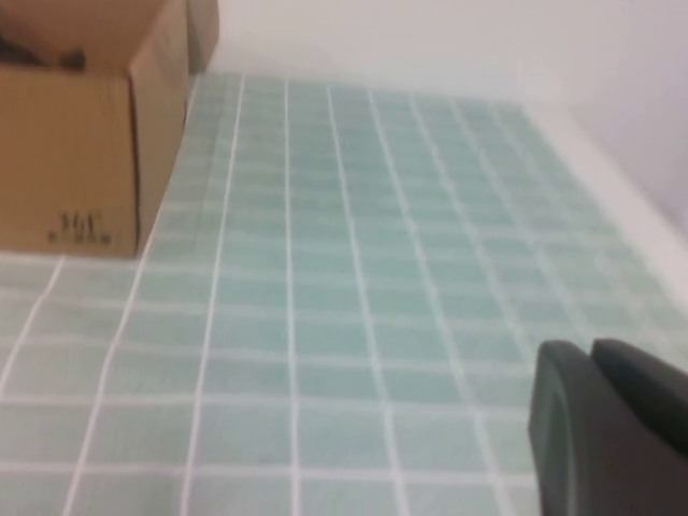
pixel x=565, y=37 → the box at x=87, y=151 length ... 47 centimetres
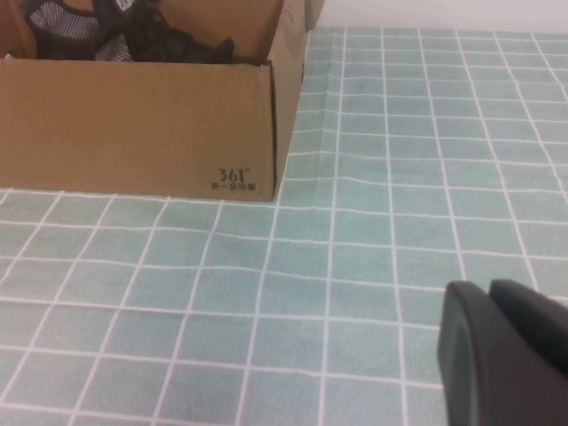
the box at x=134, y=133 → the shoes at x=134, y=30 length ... 17 centimetres
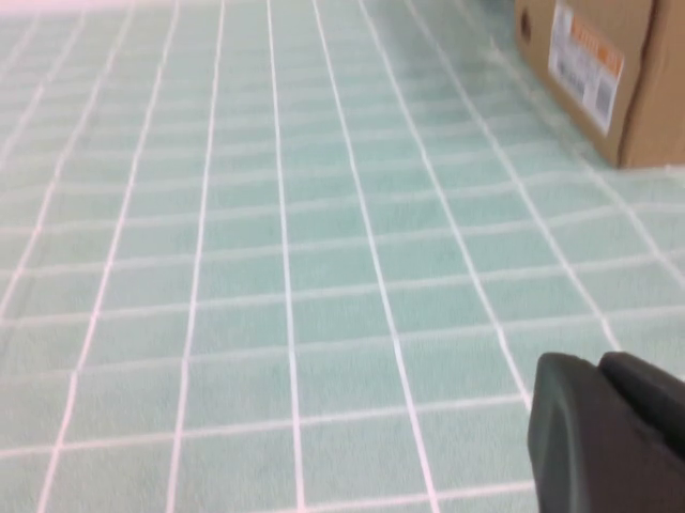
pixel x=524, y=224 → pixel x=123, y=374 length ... 22 centimetres
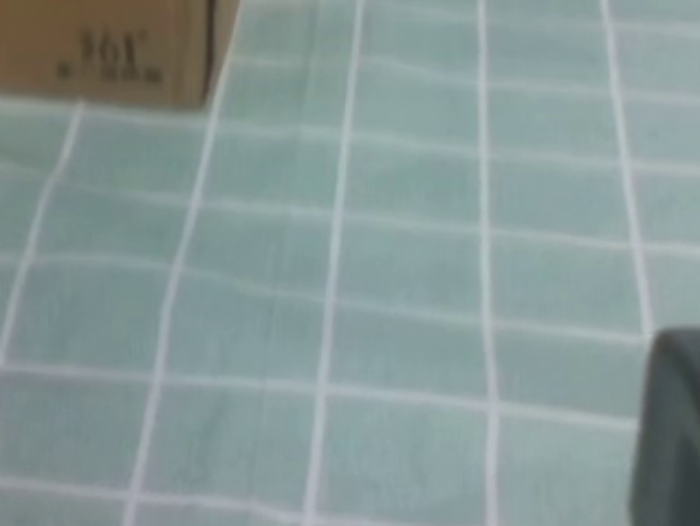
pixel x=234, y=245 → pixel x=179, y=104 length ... 7 centimetres
